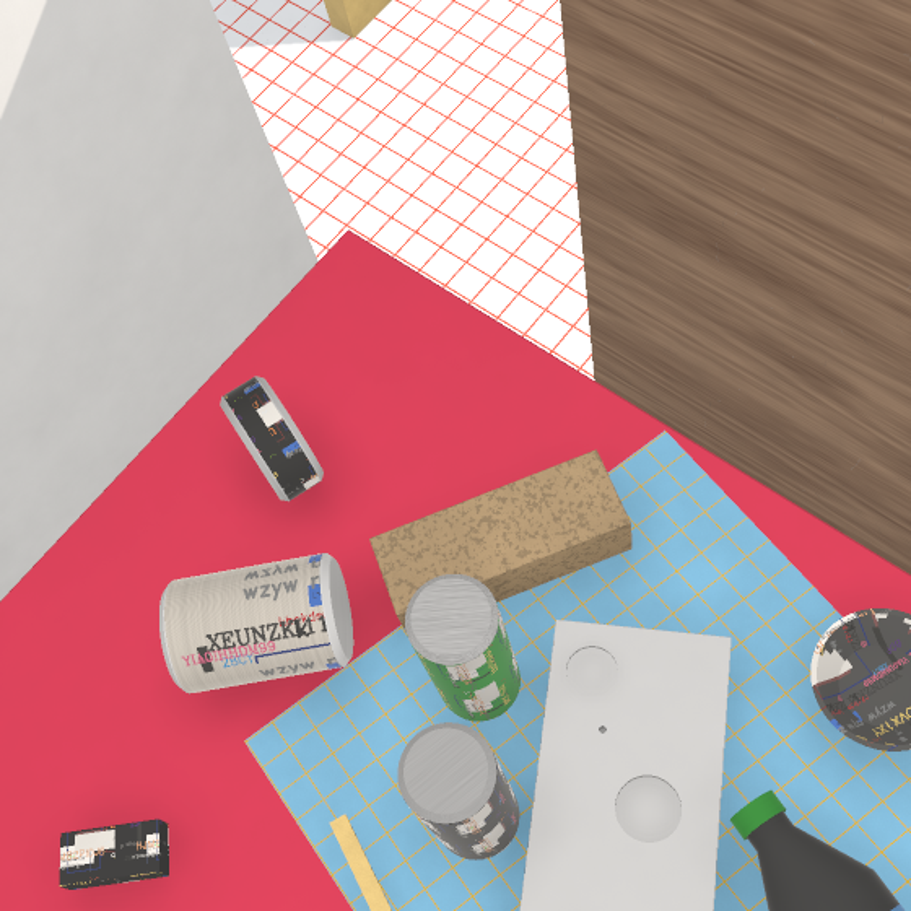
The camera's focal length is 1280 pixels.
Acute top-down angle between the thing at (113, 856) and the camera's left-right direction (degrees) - 6 degrees
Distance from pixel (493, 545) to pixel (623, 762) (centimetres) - 16 cm
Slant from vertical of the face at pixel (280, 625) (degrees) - 63 degrees
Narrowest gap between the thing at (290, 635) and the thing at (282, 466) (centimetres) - 5 cm
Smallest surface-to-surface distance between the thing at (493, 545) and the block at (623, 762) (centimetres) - 3 cm
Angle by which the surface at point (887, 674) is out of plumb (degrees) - 90 degrees
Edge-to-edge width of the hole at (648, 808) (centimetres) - 4 cm
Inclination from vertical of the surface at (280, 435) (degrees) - 58 degrees
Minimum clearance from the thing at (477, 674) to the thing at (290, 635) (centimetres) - 5 cm
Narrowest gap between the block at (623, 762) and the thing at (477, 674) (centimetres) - 2 cm
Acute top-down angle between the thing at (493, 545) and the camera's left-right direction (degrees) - 20 degrees
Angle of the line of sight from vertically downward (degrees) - 27 degrees
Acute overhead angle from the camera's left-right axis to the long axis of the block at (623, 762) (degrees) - 81 degrees
